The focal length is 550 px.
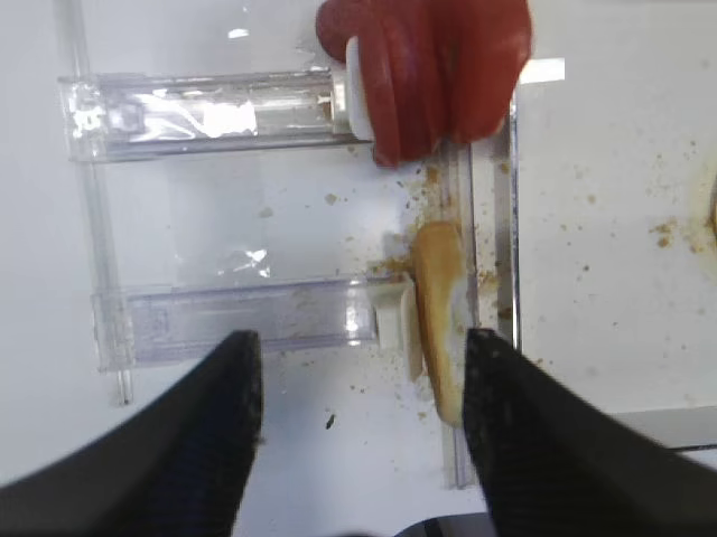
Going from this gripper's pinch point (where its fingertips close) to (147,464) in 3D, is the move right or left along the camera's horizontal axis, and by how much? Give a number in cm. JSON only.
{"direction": "left", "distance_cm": 2.7}

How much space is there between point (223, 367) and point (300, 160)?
180mm

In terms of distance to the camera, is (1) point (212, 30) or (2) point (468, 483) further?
(2) point (468, 483)

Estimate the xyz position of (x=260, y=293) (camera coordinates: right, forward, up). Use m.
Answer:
(-0.050, 0.274, -0.025)

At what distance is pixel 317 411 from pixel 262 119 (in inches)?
5.88

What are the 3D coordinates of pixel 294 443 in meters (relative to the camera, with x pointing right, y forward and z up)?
(-0.034, 0.285, -0.104)

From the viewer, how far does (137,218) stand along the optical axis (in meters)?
0.27

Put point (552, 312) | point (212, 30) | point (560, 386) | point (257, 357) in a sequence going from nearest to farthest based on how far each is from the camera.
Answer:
point (560, 386) → point (257, 357) → point (212, 30) → point (552, 312)

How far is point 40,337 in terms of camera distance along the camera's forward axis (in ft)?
0.89

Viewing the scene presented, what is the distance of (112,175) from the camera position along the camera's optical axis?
26.3 centimetres

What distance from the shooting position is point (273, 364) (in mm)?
279

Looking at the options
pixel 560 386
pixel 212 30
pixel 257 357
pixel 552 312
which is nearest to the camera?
pixel 560 386

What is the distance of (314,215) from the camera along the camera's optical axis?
0.886 ft

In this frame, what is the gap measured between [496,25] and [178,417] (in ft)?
0.53

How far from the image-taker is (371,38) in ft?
0.67

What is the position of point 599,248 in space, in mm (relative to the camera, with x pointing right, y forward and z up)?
(120, 276, -3)

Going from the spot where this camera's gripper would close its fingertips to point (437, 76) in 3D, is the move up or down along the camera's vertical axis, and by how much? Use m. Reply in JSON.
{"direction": "up", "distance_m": 0.092}

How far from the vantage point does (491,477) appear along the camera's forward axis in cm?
10.2

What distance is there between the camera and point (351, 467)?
0.29m

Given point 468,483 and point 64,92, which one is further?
point 468,483

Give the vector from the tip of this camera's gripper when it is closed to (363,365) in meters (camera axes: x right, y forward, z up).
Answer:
(0.001, 0.160, -0.035)

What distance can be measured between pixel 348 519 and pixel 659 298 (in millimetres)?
197

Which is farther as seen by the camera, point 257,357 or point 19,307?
point 19,307

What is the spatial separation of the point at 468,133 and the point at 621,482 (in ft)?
0.56

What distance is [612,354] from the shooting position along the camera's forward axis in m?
0.28

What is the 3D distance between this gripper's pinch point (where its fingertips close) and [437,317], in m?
0.08

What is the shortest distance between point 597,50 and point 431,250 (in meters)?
0.14
